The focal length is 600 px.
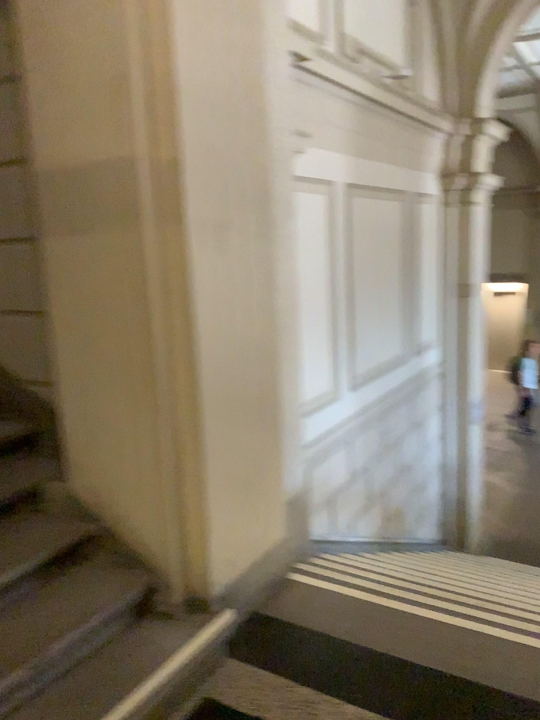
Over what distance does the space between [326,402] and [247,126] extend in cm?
210

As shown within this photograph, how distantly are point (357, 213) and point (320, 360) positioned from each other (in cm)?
115

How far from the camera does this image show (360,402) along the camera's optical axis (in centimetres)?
449

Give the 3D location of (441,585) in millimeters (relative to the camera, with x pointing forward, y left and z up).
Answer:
(3125, -884, -1178)

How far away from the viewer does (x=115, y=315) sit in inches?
85.1

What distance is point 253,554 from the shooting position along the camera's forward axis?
8.22 feet

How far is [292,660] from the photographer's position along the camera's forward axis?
2.18m

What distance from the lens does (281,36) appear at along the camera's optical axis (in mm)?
2742

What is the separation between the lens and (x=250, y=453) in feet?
8.03

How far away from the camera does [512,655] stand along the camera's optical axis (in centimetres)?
215

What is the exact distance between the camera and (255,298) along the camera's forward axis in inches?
95.4

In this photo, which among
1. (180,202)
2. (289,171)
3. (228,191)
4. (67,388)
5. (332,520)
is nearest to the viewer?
(180,202)

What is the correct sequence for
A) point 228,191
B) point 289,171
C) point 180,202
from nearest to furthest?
1. point 180,202
2. point 228,191
3. point 289,171

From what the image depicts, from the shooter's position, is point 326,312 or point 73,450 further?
point 326,312

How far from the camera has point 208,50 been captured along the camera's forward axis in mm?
2072

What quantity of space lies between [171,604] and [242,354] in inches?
38.9

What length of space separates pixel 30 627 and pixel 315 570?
1.40 metres

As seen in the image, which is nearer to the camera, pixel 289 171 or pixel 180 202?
pixel 180 202

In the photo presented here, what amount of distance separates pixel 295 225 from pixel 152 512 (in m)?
1.66

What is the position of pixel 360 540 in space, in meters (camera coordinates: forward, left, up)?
(4.68, -0.69, -1.42)

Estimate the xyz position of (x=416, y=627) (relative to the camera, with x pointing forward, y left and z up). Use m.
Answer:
(2.31, -0.56, -1.03)

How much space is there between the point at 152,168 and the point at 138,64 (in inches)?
12.6

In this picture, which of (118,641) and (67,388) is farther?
(67,388)
